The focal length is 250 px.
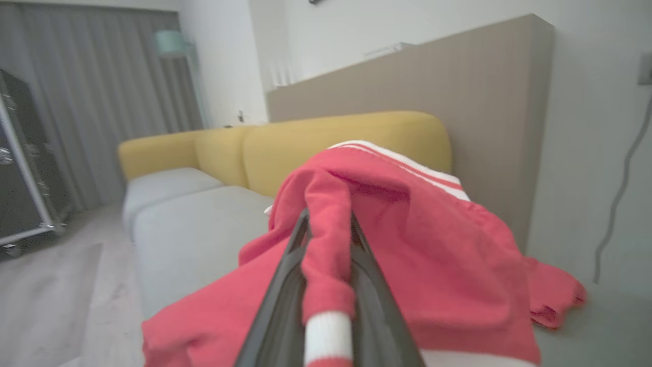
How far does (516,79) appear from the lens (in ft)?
2.165

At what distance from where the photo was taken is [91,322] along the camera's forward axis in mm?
981

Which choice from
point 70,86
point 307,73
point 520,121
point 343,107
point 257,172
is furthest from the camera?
point 70,86

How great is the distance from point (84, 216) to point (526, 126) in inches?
134.13

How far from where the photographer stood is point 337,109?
123.0 centimetres

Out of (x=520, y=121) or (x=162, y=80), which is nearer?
(x=520, y=121)

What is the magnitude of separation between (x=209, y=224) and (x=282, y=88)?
1062 mm

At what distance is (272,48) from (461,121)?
148.4cm

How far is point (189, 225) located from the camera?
90.2 cm

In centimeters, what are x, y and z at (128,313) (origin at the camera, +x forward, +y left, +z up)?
(102.0, 83.7, -50.1)

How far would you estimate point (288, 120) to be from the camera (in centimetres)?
163.6

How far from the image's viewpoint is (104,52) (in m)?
2.568

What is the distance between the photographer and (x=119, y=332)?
0.920 meters

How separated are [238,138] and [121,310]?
3.471ft

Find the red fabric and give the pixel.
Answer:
(433, 244)

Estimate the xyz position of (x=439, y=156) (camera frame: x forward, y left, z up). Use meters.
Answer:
(0.758, -0.346, 0.117)

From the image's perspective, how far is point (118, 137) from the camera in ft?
9.083

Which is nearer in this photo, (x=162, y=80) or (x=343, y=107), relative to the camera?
(x=343, y=107)
